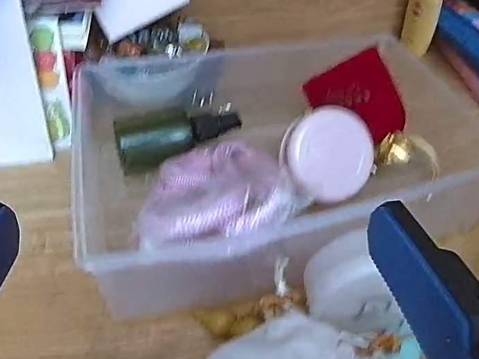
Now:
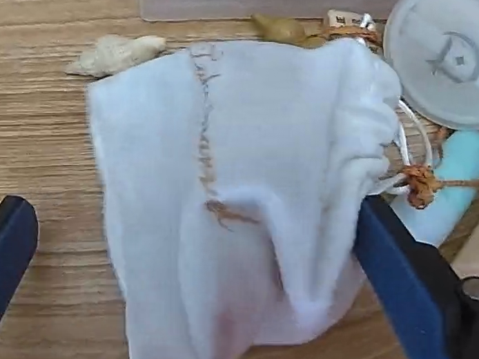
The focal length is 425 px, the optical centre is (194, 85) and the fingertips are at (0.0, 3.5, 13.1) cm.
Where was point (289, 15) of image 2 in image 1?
[224, 302]
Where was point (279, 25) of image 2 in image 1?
[215, 316]
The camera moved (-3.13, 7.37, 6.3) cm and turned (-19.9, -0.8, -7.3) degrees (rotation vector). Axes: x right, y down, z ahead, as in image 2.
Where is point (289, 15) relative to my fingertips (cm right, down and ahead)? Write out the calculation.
Match in image 1: (224, 302)
Lens distortion: too large to triangulate
Depth: about 18.5 cm
Right of the camera = (x - centre x) * depth / focal length = (289 - 194) * 18.5 / 425 = 4.1 cm
Down from the camera = (y - centre y) * depth / focal length = (15 - 85) * 18.5 / 425 = -3.0 cm
From the fingertips = (right, down, depth) - fingertips = (4.1, -3.0, 18.5) - (0.0, 3.5, 13.1) = (4.1, -6.5, 5.4) cm
Between the fingers? no
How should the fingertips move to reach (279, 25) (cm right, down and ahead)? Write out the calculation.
Match in image 1: (215, 316)
Lens distortion: too large to triangulate
Depth: about 17.3 cm
Right of the camera = (x - centre x) * depth / focal length = (279 - 194) * 17.3 / 425 = 3.5 cm
Down from the camera = (y - centre y) * depth / focal length = (25 - 85) * 17.3 / 425 = -2.4 cm
From the fingertips = (right, down, depth) - fingertips = (3.5, -2.4, 17.3) - (0.0, 3.5, 13.1) = (3.5, -5.9, 4.2) cm
Between the fingers? no
